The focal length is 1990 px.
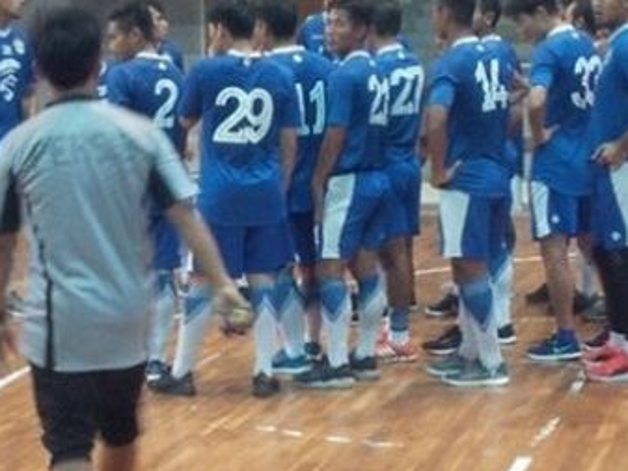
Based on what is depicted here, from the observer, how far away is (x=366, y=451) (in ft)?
26.2

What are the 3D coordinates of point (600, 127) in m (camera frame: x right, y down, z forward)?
(1.32, -0.50, 9.26)

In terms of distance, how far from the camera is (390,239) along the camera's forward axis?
372 inches

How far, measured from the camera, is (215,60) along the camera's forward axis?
8.55 meters

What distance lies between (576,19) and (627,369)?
7.43 feet

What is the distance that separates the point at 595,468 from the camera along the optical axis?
7.64 metres

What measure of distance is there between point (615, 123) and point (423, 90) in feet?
3.65

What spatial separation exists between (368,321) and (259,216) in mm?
1105

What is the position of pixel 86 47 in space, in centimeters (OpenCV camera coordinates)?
(-64, -53, 558)

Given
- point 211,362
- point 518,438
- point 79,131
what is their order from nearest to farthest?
1. point 79,131
2. point 518,438
3. point 211,362

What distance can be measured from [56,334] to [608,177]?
13.7 ft

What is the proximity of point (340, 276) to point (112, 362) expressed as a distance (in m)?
3.68

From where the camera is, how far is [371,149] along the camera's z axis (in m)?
9.17

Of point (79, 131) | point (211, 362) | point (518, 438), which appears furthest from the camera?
point (211, 362)

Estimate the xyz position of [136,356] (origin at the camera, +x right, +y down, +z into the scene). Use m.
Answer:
(-0.50, 0.34, 5.63)

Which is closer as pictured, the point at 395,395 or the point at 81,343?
the point at 81,343

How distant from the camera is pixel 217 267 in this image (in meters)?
5.66

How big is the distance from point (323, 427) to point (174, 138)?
1.69 meters

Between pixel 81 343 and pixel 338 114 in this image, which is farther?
pixel 338 114

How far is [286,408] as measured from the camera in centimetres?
884

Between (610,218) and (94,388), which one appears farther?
(610,218)

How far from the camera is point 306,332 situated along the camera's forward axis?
1002cm

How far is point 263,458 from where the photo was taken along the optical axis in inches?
310
